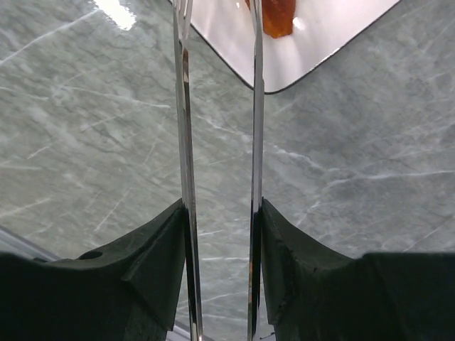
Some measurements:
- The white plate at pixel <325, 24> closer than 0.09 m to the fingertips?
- no
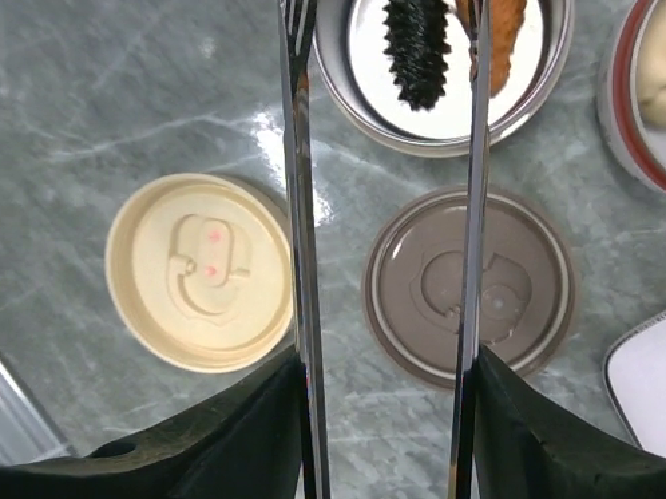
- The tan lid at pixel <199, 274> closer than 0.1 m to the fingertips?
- no
